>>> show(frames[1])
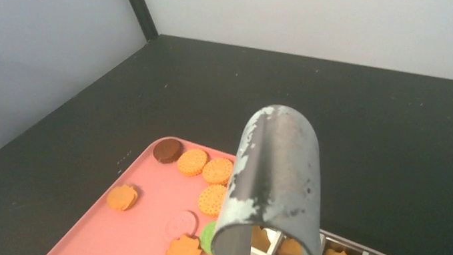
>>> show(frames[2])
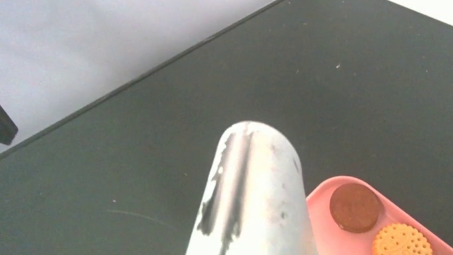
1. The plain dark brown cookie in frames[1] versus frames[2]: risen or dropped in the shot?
risen
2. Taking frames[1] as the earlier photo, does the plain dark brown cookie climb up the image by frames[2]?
no
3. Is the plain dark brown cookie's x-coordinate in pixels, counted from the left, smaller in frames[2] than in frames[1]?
no
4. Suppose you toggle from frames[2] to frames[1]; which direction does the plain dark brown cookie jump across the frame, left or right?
left
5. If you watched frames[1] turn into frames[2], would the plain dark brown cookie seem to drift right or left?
right
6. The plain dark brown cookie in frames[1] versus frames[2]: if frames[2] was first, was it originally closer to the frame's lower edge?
yes
